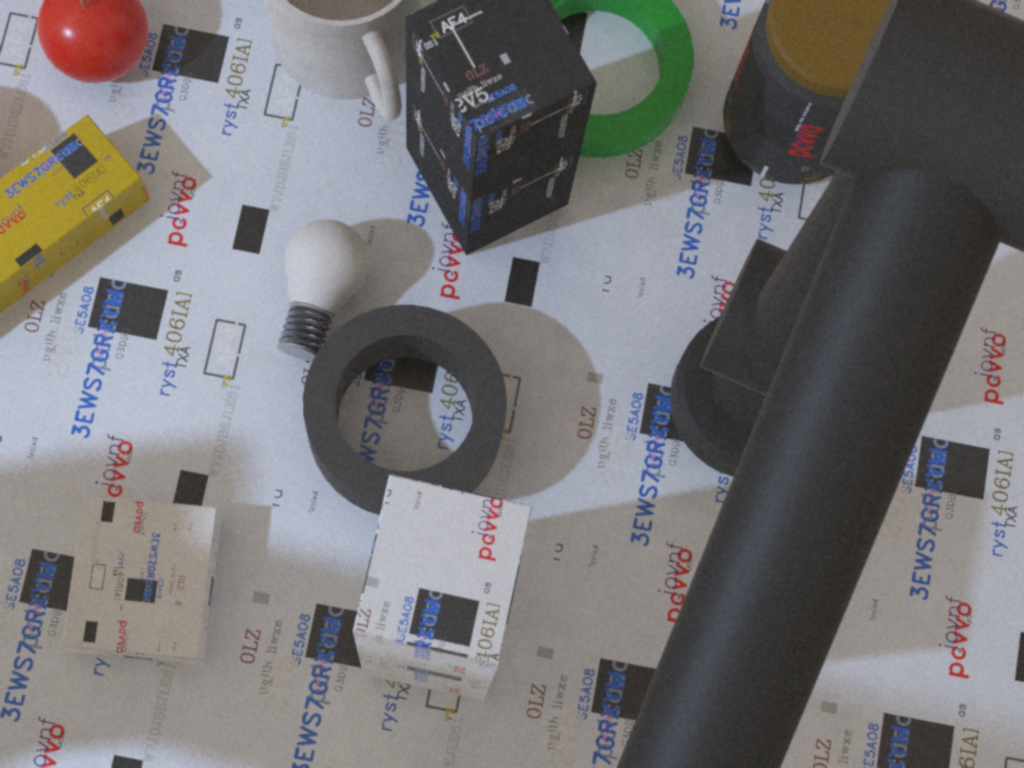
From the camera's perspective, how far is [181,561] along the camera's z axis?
1053 mm

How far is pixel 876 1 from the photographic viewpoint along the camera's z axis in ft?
3.36

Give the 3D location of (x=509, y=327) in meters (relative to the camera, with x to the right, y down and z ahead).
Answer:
(-0.001, -0.032, 1.123)

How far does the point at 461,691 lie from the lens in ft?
3.43

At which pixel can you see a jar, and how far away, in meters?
(796, 83), 1.029 meters

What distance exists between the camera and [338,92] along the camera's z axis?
1.14m

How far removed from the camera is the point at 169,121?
1143 mm

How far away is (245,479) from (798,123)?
14.28 inches

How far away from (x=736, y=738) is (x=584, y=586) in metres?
0.42

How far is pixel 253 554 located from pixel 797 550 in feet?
1.59

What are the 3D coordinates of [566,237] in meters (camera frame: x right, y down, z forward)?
(0.032, -0.085, 1.138)

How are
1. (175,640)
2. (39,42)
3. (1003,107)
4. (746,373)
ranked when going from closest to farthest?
(1003,107) → (746,373) → (175,640) → (39,42)

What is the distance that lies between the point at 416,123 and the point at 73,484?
0.907 feet

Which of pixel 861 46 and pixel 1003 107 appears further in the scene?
pixel 861 46

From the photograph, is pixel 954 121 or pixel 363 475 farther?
pixel 363 475

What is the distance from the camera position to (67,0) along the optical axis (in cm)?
109.7

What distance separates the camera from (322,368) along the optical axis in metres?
1.06

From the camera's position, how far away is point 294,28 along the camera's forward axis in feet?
3.52
